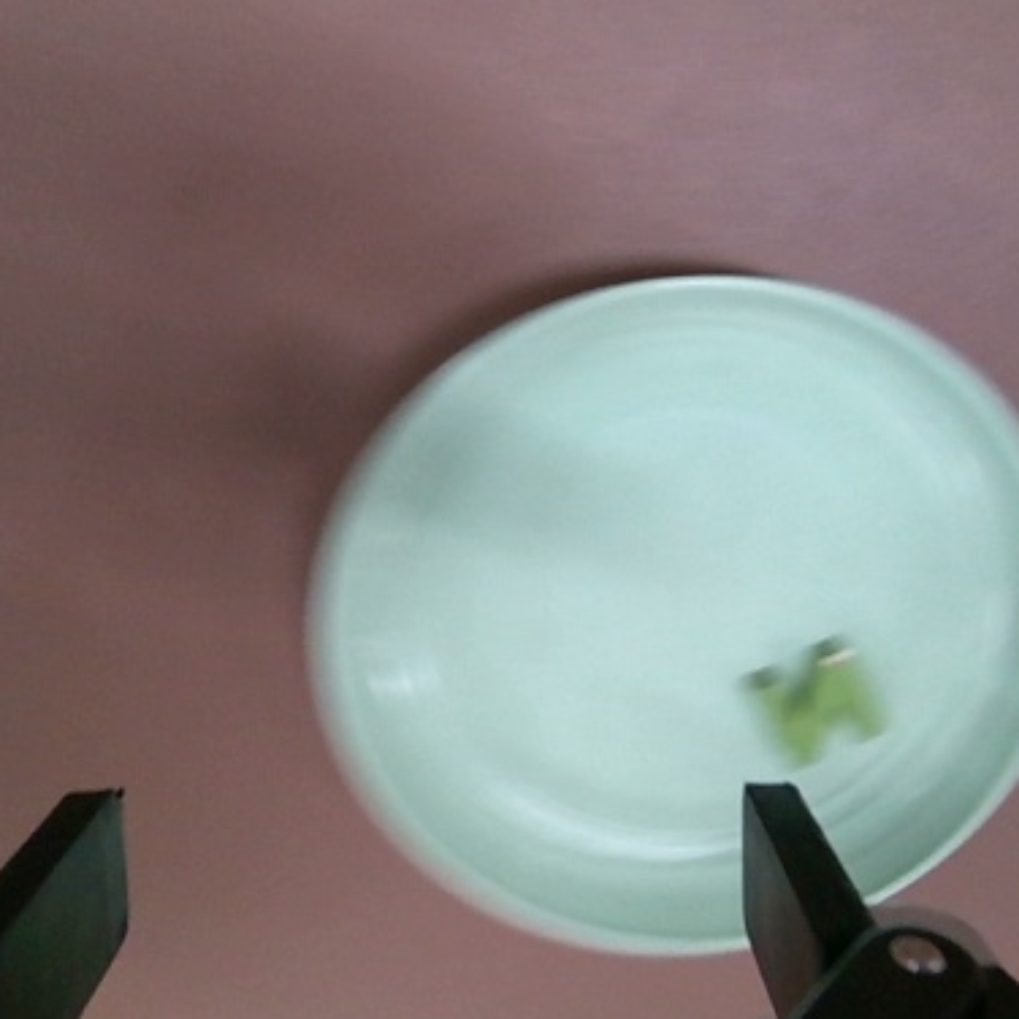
How wide is the small green letter, for grasping purposes, in millimetres? Reply in plain English.

The small green letter has a width of 35 mm.

From this vantage point, how far off is the small green letter, in millimetres? Reply in plain English.

The range from the camera to the small green letter is 298 mm.

